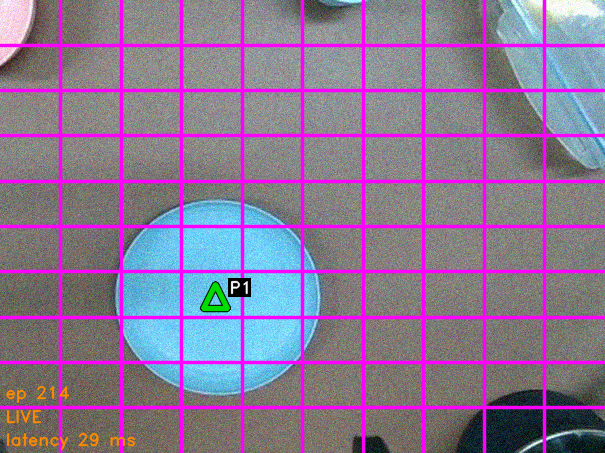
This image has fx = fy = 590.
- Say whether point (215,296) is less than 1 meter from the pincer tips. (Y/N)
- Y
